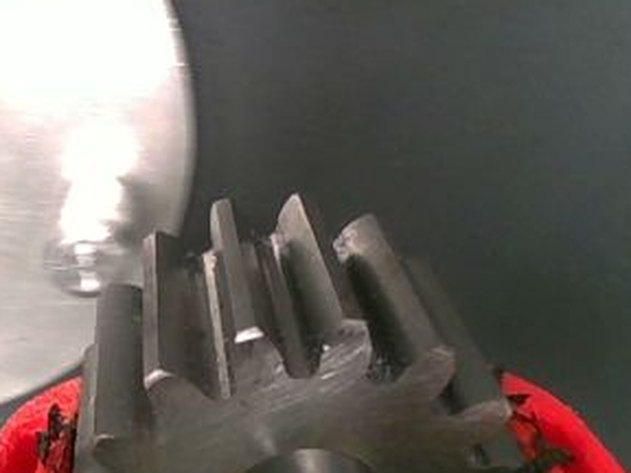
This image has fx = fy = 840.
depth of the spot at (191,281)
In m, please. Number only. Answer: 0.086
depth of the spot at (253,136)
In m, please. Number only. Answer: 0.169
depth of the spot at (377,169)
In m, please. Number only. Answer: 0.176
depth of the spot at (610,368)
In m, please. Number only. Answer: 0.205
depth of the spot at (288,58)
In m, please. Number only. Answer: 0.163
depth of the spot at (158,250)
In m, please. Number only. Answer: 0.089
